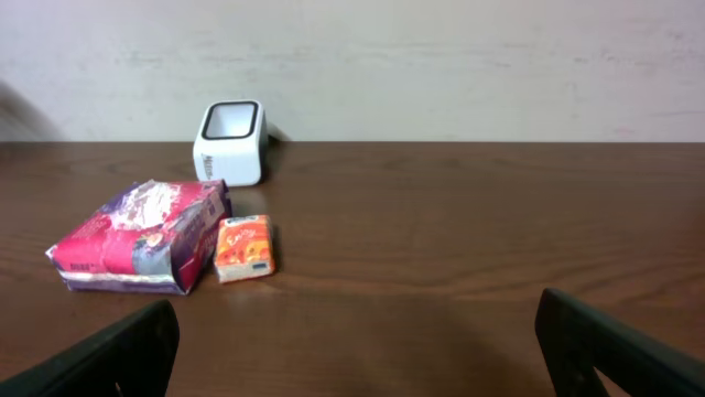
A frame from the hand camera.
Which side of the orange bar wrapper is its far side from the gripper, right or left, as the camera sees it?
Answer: Left.
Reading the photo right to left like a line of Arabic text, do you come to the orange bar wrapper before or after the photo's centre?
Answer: After.
